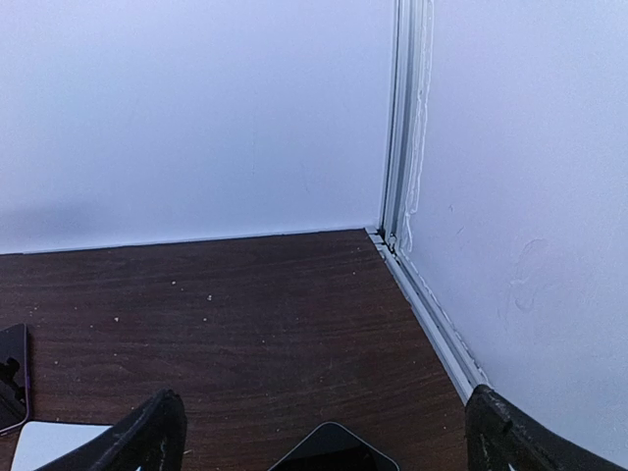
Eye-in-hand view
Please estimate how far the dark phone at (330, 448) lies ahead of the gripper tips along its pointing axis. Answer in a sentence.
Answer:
In the pointing direction, the distance still to close between the jaws and the dark phone at (330, 448) is 6.2 centimeters.
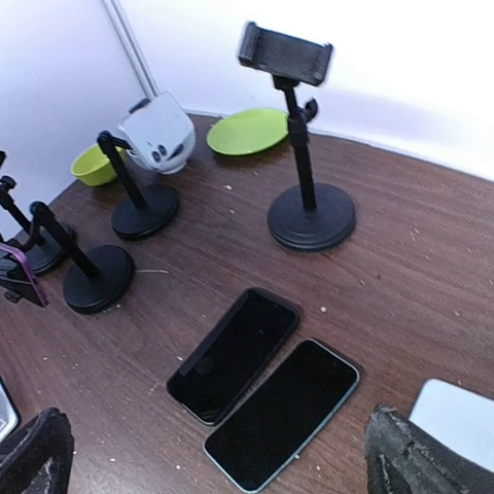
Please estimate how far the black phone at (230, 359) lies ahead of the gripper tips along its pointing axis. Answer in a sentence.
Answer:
In the pointing direction, the distance still to close between the jaws and the black phone at (230, 359) is 19.8 centimeters.
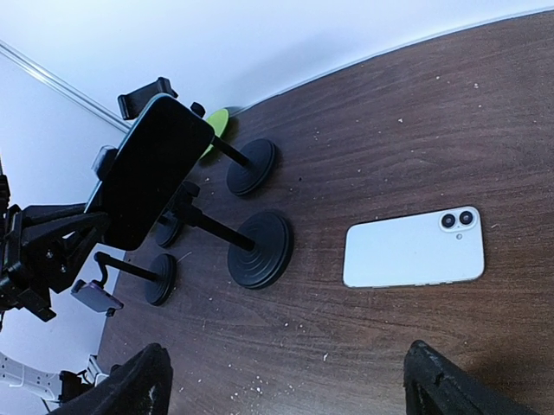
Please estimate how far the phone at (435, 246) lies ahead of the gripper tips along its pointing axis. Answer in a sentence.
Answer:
In the pointing direction, the distance still to close between the jaws and the phone at (435, 246) is 15.0 centimeters.
